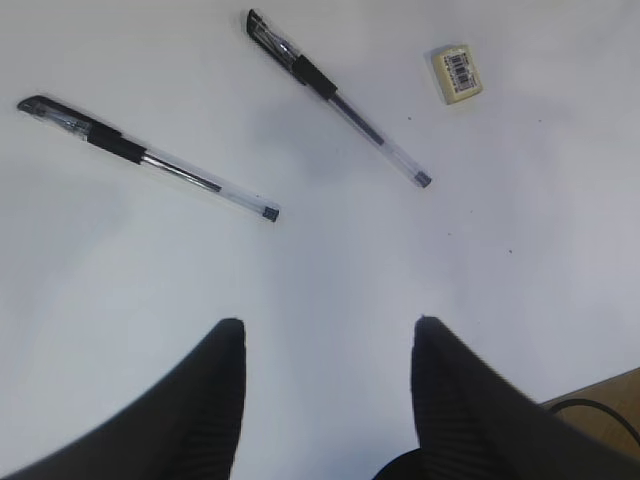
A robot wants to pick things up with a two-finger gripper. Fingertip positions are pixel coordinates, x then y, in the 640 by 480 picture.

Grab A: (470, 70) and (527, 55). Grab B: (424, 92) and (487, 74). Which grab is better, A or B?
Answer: B

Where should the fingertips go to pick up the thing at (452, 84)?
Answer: [[424, 86], [482, 66]]

